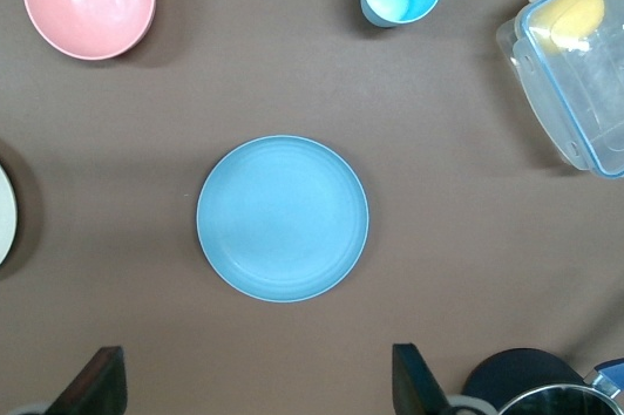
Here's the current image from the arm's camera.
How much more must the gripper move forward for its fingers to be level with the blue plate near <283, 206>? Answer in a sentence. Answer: Counting only the direction the gripper points, the blue plate near <283, 206> is ahead of the jaw tips by 0.381 m.
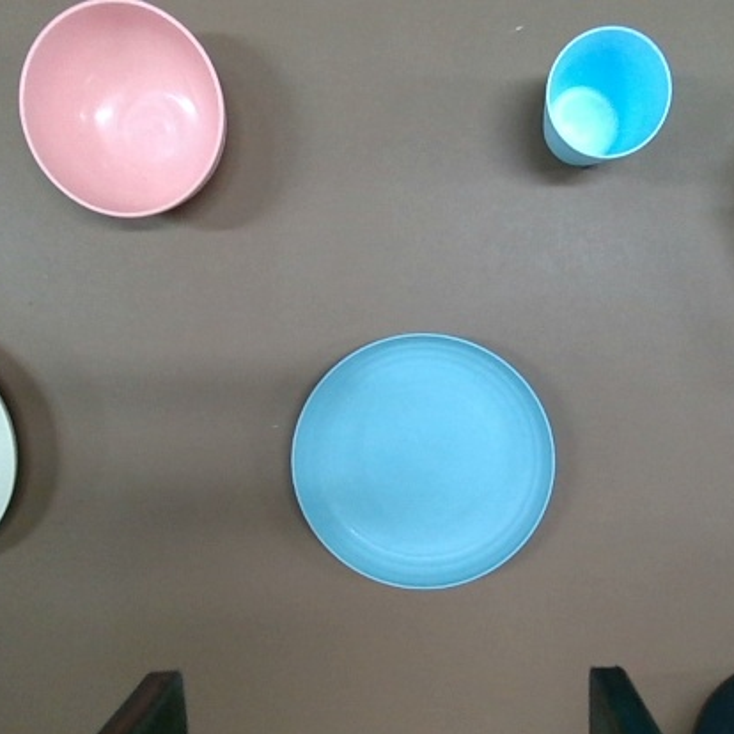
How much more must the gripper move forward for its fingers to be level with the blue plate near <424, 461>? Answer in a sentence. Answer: Counting only the direction the gripper points, the blue plate near <424, 461> is ahead of the jaw tips by 0.376 m.
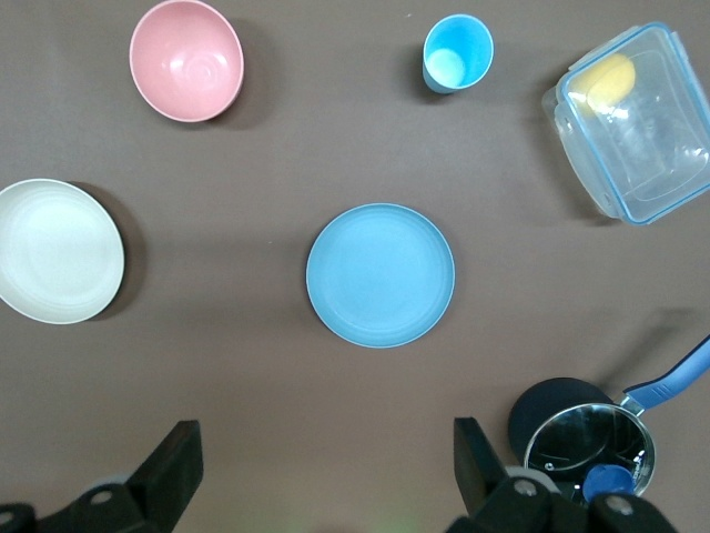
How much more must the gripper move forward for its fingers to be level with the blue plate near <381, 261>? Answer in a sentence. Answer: Counting only the direction the gripper points, the blue plate near <381, 261> is ahead of the jaw tips by 0.434 m.
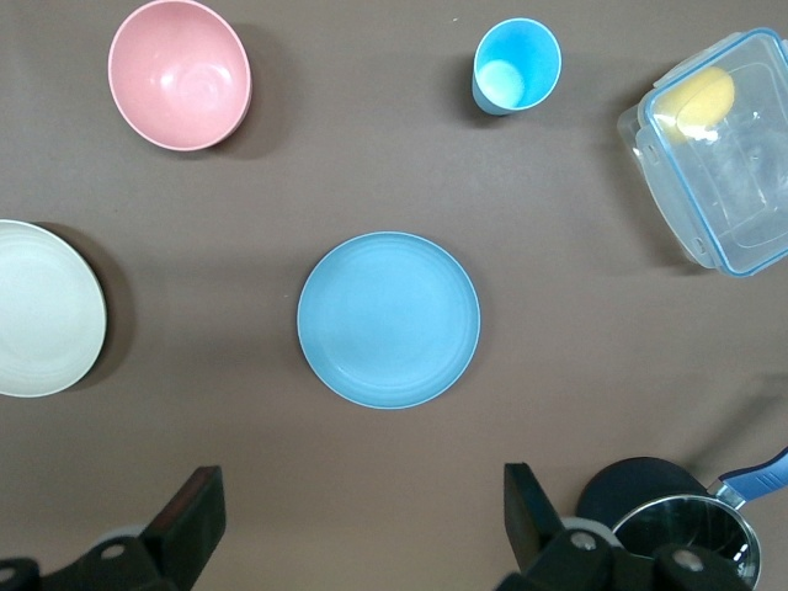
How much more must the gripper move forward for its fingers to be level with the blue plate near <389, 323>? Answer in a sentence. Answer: Counting only the direction the gripper points, the blue plate near <389, 323> is ahead of the jaw tips by 0.376 m.
